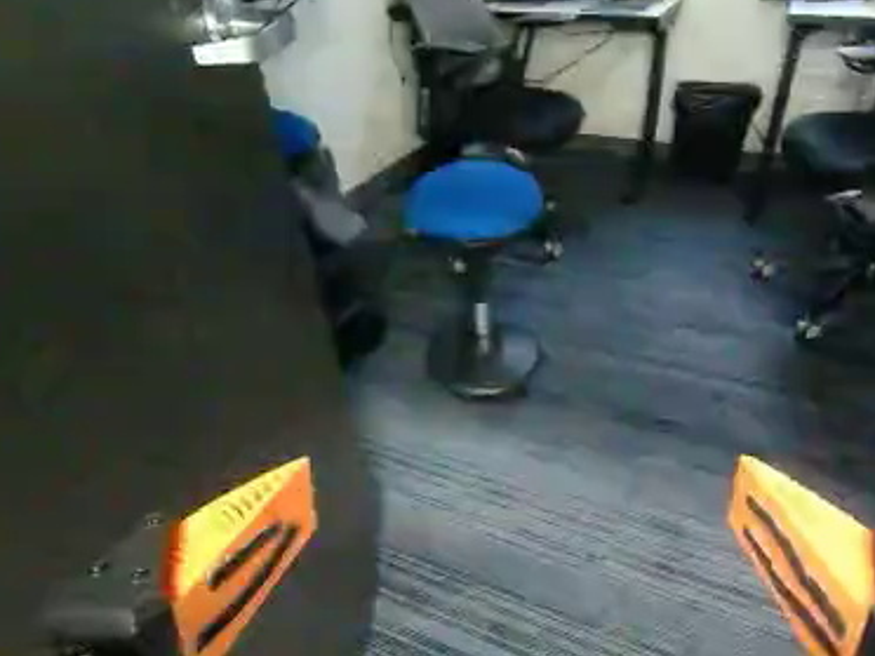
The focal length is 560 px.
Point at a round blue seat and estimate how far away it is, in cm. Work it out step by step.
Location: (466, 203)
Edge pixels: (408, 202), (544, 202)
Size in pixels = 544 - 408 = 136 px
Actual size ≈ 31.2 cm
Distance from the camera = focal length * actual size / size in pixels = 560 * 31.2 / 136 = 128.5 cm
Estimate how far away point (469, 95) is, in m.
2.05
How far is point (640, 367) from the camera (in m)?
1.65
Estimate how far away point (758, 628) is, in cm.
104.6
